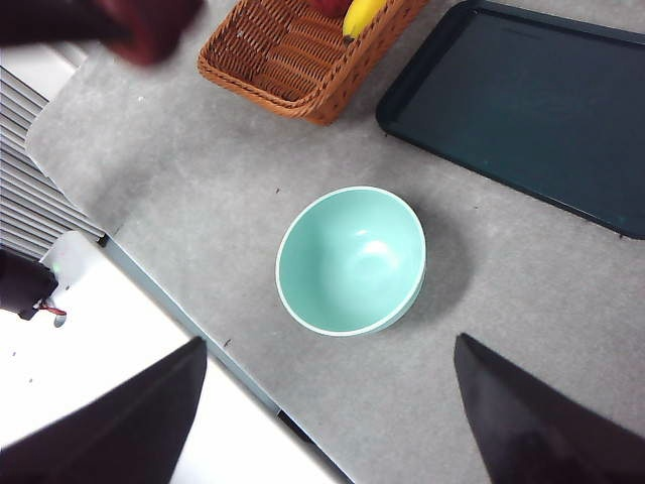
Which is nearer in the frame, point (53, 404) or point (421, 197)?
point (421, 197)

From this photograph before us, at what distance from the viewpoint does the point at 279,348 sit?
39.6 cm

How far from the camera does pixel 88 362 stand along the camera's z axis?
18.57 inches

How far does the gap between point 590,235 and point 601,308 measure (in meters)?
0.05

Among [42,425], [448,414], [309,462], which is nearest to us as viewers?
[448,414]

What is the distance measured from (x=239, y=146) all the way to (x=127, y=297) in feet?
0.67

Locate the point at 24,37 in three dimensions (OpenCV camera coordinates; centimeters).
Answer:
(-12.9, -8.6, 19.1)

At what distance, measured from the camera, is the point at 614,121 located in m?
0.35

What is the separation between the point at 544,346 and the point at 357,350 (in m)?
0.14

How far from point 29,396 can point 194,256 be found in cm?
23.4

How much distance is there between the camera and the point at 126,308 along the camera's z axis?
1.579 ft

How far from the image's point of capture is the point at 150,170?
553 millimetres

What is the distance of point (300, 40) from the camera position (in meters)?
0.53

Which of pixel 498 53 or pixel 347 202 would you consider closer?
pixel 347 202

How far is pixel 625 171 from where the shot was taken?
1.103 feet

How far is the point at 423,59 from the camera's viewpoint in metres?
0.45

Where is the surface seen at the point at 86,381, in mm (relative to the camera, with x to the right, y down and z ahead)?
(-248, 143, 463)

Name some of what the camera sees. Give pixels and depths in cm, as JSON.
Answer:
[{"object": "bowl", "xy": [352, 260], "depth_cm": 39.6}, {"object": "basket", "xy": [293, 55], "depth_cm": 52.3}, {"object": "plum", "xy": [152, 24], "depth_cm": 20.6}]
